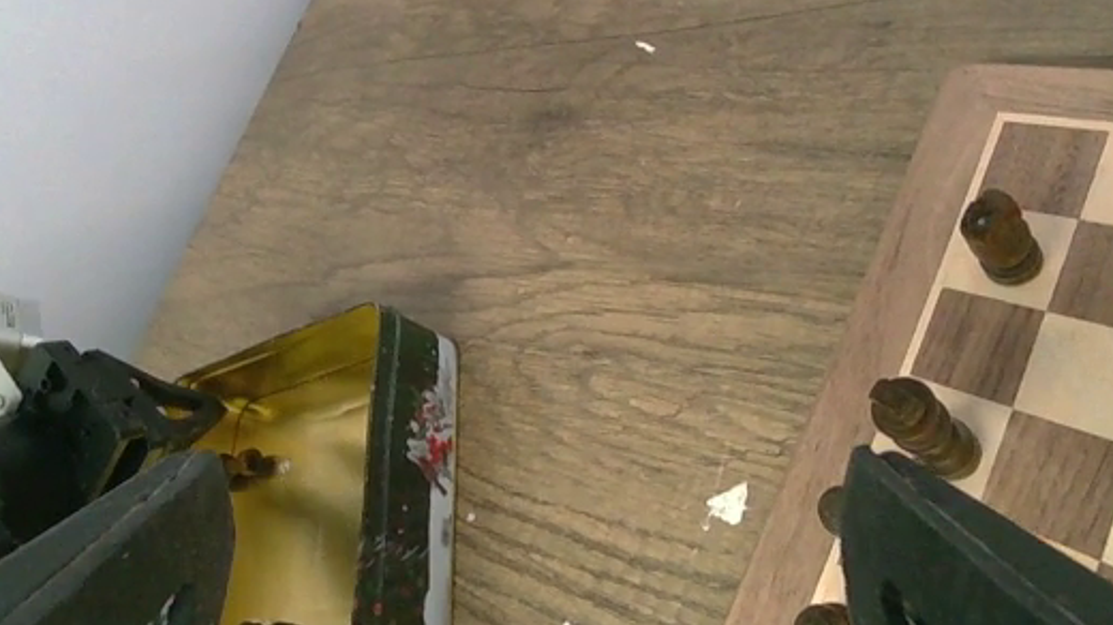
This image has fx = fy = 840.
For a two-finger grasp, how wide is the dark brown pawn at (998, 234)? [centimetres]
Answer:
approximately 1.6 centimetres
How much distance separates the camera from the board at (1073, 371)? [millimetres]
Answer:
approximately 233 millimetres
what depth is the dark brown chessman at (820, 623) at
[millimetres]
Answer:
approximately 207 millimetres
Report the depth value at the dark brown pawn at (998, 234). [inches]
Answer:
approximately 9.1 inches
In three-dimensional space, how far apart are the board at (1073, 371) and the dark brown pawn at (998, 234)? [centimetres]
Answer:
approximately 4.4 centimetres
